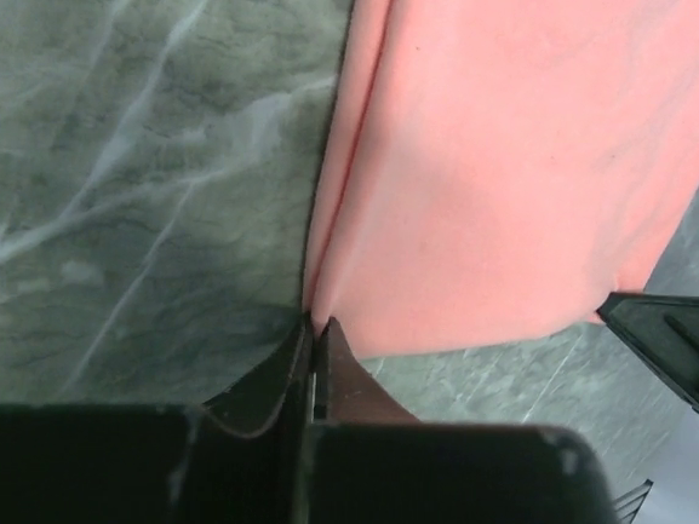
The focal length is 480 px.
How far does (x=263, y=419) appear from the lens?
0.233ft

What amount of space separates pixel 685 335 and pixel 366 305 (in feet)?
0.682

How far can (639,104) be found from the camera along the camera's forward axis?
198mm

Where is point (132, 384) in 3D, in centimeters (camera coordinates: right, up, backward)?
(-5.7, -3.2, -12.3)

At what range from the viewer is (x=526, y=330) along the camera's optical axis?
0.735 feet

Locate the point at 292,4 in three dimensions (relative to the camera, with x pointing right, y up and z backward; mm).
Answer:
(-13, 61, -112)

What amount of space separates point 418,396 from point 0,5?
0.189 metres

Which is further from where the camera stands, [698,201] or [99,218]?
[698,201]

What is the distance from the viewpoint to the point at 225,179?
0.387 feet

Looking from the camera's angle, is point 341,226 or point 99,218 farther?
point 341,226

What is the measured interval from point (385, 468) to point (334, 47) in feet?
0.377

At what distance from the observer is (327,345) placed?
4.55 inches

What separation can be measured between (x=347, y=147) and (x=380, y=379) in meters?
0.098

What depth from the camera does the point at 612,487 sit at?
530 mm

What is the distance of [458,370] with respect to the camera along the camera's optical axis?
22.3cm

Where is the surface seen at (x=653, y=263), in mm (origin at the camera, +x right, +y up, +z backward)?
(178, -1, -279)

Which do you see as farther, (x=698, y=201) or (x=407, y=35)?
(x=698, y=201)

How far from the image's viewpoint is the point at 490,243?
0.180m

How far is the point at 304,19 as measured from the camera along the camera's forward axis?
11.5cm

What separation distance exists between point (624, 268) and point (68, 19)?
10.70 inches

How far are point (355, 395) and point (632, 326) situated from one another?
0.790 feet

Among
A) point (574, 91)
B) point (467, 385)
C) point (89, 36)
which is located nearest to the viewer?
point (89, 36)

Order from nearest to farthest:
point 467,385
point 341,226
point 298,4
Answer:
1. point 298,4
2. point 341,226
3. point 467,385
